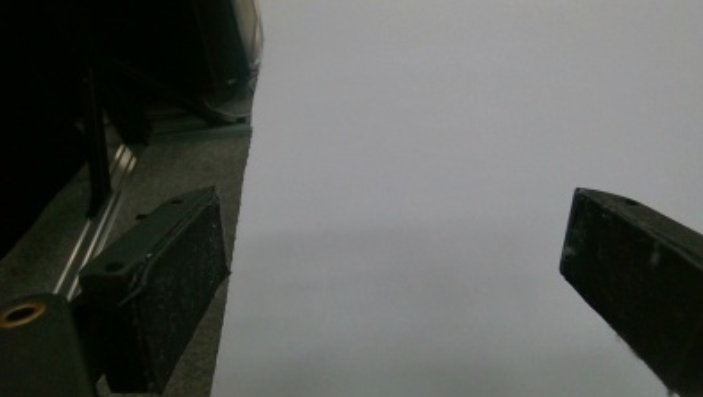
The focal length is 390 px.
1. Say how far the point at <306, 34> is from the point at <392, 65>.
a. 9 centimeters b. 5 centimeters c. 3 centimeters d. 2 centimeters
a
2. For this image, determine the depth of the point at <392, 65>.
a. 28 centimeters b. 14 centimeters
a
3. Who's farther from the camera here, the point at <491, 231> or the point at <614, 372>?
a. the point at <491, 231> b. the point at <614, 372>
a
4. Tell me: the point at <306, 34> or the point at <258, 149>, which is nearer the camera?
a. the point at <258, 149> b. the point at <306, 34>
a
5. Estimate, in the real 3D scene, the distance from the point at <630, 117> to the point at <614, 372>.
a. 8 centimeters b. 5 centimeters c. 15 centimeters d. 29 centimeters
c
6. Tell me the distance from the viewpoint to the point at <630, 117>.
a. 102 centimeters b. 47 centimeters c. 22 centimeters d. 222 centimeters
c
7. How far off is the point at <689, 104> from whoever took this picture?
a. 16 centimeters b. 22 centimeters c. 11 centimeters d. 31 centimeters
b
